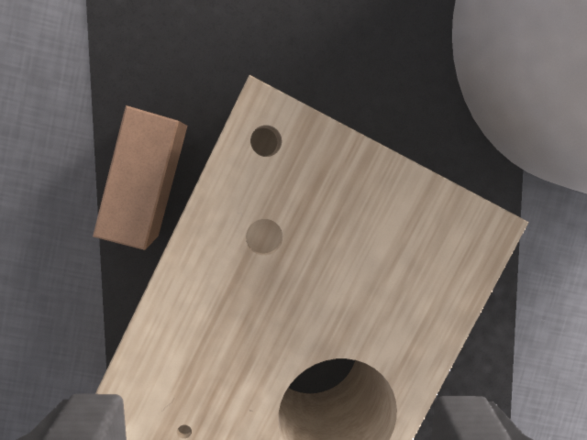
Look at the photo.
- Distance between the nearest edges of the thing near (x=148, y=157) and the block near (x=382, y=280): 9 mm
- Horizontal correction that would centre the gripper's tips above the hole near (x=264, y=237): 25 mm
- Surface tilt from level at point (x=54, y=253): 0°
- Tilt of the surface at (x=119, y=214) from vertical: 90°
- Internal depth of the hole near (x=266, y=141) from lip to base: 21 mm
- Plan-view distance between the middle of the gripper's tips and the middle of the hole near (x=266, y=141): 60 mm
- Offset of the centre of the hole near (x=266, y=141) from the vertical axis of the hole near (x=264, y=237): 35 mm
